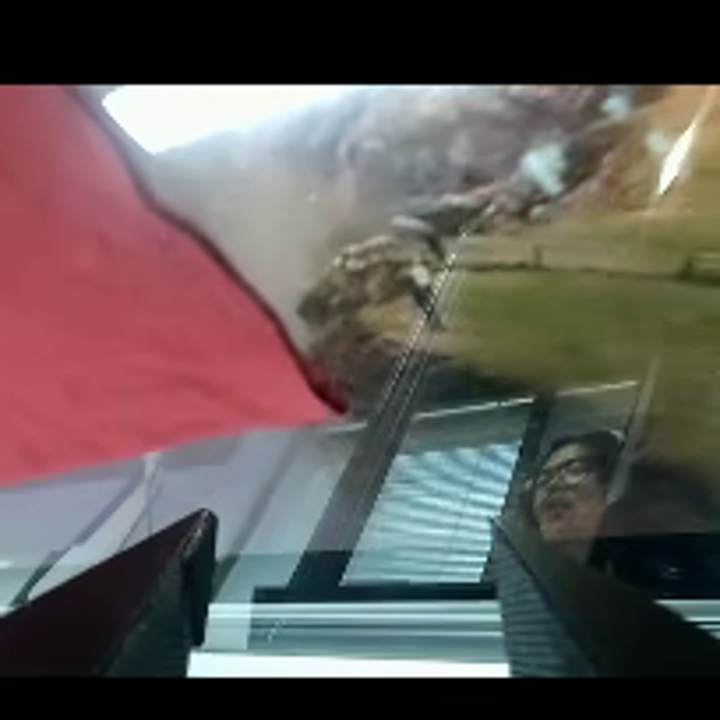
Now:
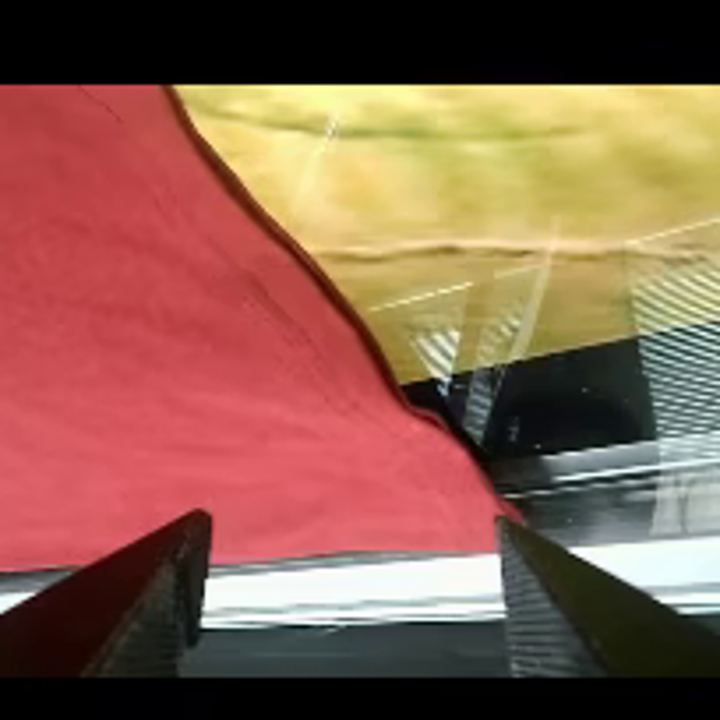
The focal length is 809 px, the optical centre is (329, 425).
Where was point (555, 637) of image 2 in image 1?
on the gripper
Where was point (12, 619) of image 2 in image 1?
on the gripper
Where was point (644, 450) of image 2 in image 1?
out of view
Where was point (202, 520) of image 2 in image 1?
on the gripper
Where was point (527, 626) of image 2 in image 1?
on the gripper
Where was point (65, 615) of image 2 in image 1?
on the gripper
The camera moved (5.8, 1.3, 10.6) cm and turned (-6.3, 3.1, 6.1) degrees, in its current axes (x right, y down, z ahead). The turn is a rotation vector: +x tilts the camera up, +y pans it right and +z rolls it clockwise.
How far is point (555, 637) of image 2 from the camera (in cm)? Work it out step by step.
Same point in image 1: it moves with the camera, so can't triangulate
Depth by eye ≈ 13.2 cm
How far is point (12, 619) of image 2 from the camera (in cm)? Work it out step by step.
Same point in image 1: it moves with the camera, so can't triangulate
Depth by eye ≈ 11.1 cm
